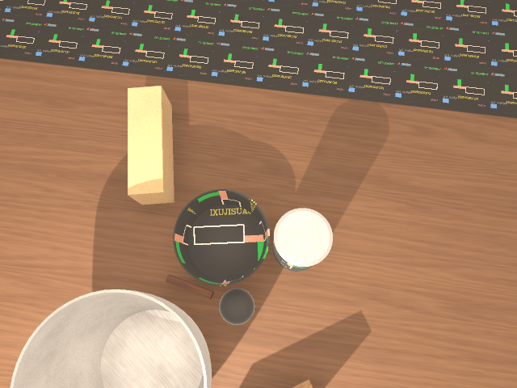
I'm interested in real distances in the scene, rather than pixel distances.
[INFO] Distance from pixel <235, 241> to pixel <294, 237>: 139 millimetres
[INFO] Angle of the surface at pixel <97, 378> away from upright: 16 deg
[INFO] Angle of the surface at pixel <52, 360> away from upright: 6 deg
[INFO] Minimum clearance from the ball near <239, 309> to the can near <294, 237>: 56 millimetres
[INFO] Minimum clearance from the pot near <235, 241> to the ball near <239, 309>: 8 millimetres
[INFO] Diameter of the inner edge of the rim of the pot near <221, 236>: 118 millimetres
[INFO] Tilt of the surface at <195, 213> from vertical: 8 deg
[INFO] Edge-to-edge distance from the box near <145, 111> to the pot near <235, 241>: 33 millimetres
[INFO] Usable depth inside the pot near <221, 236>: 57 millimetres
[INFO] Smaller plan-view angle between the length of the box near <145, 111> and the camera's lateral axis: 86 deg
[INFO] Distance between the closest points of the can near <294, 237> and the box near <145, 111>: 152 millimetres
